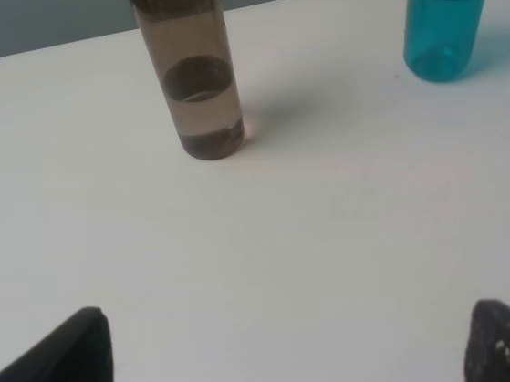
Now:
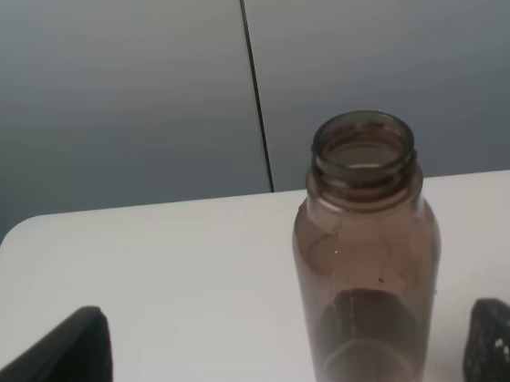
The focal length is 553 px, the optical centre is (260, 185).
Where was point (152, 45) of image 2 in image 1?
out of view
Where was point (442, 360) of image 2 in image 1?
[260, 108]
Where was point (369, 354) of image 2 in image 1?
[191, 65]
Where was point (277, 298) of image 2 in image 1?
[151, 92]
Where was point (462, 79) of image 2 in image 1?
out of view
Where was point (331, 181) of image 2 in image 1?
out of view
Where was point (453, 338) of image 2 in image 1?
[269, 96]
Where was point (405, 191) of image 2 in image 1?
out of view
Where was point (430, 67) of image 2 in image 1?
out of view
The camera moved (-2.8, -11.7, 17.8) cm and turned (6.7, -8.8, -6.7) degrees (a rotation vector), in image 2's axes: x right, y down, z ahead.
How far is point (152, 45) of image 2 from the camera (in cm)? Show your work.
In image 1: out of view, so can't triangulate
Depth ~ 54.4 cm
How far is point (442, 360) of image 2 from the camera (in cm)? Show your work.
In image 1: (260, 108)
Lens distortion: small
Without the rotation = (260, 108) rotated by (-6.7, 8.8, 6.7) degrees = (350, 178)
Disparity in y = 178 - 360 = -182 px
Pixels from centre = 178 - 185 = -7 px
Depth = (focal length * move down - pixels from centre * move ahead) / disparity = (553 * (-11.7) - (-7) * 17.8) / (-182) = (-6470.1 - (-124.6)) / (-182) = -6345.5 / (-182) = 34.9 cm
